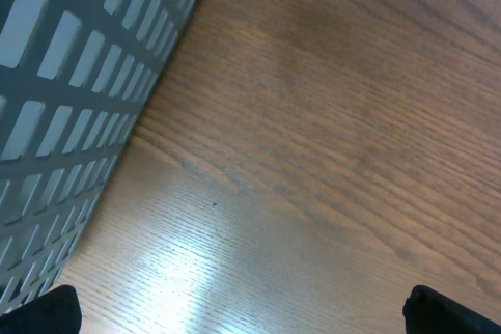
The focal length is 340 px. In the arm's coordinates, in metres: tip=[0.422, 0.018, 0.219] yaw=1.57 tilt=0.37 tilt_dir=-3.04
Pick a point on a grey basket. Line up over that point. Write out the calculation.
Grey basket: pixel (32, 72)
Where the gripper would land: (247, 201)
Gap right in the picture ≈ -0.077 m
Gap up in the picture ≈ 0.073 m
Picture right, in the arm's axes = (cos(yaw), sin(yaw)) = (cos(1.57), sin(1.57)) = (0.001, 1.000)
Picture up, in the arm's axes = (-sin(yaw), cos(yaw)) = (-1.000, 0.001)
Move = gap right · picture right + gap up · picture up = -0.077 · (0.001, 1.000) + 0.073 · (-1.000, 0.001) = (-0.073, -0.077) m
Goal = tip + move = (0.422, 0.018) + (-0.073, -0.077) = (0.349, -0.059) m
Distance to move = √((-0.073)² + (-0.077)²) = 0.106 m
Lined up already (within 0.02 m)? 0.106 ≥ 0.02, so no
